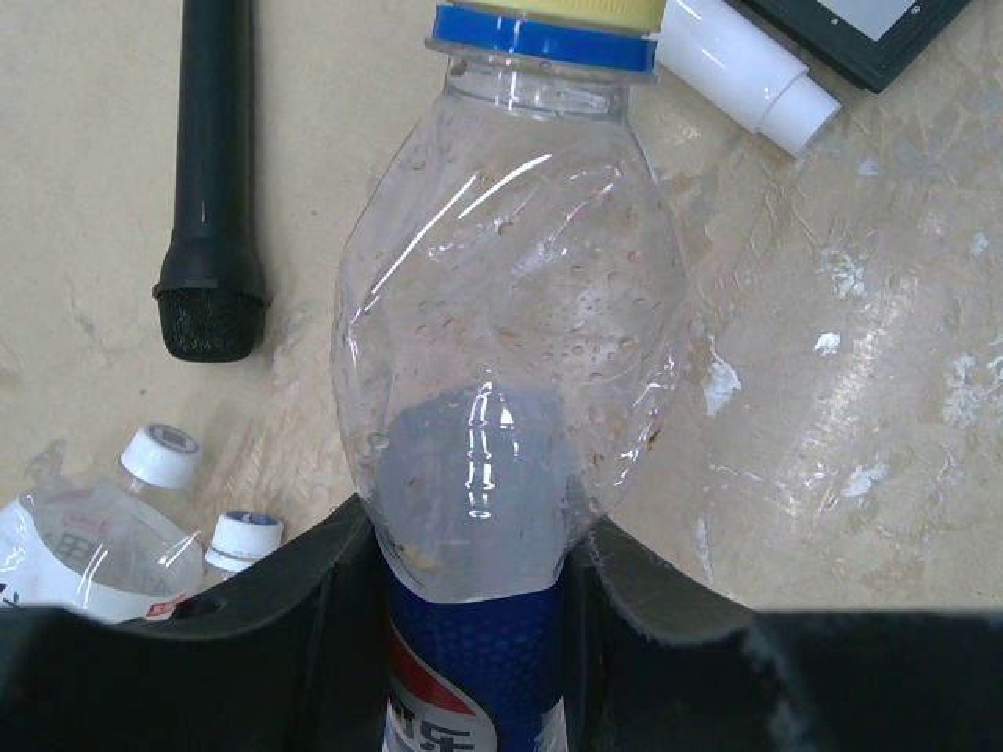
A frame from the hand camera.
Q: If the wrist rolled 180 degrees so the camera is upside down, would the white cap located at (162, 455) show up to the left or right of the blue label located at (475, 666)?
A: right
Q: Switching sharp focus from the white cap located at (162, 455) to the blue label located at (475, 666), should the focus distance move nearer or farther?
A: nearer
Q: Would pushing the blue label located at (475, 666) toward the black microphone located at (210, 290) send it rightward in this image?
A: no
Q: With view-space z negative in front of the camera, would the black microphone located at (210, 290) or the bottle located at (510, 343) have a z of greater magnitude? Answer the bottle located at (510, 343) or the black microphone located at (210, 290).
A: the black microphone
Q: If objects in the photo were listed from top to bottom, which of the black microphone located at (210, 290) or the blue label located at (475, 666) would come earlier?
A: the black microphone
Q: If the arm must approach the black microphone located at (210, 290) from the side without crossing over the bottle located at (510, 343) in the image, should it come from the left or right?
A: left
